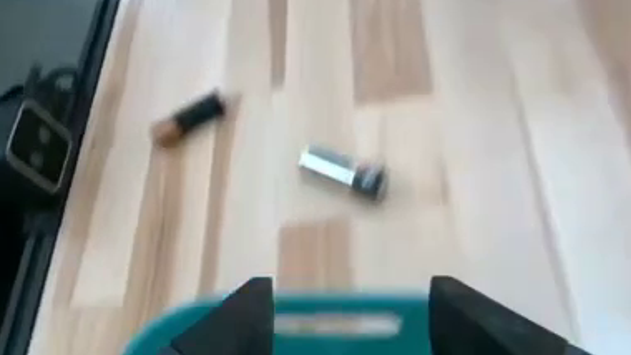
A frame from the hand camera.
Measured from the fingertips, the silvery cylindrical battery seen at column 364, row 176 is 18 centimeters away.
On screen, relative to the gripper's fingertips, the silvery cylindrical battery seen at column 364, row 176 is higher.
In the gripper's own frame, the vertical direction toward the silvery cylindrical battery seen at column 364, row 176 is down.
